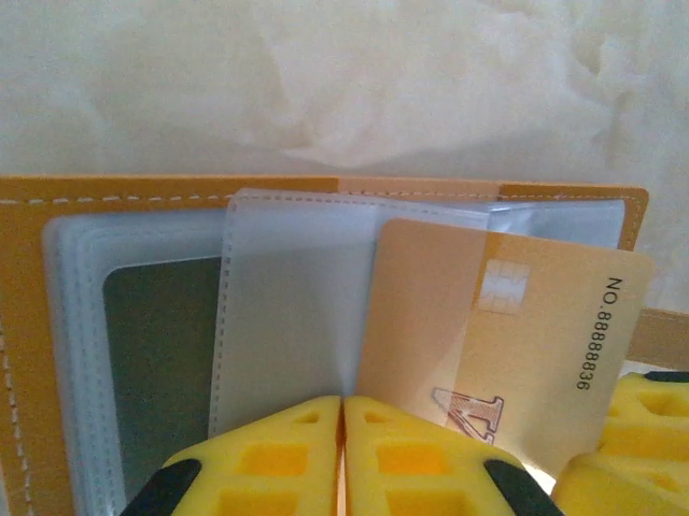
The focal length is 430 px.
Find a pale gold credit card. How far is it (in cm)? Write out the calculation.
Position in the image: (498, 338)
Endpoints: (367, 326), (620, 368)
Size in the image = sqrt((620 - 367)**2 + (368 - 326)**2) = 256 px
True size ~ 5.2 cm
Distance from the camera = focal length * true size / size in the image = 430 * 5.2 / 256 = 8.7 cm
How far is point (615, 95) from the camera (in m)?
0.12
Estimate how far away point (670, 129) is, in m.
0.14
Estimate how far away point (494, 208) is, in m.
0.10
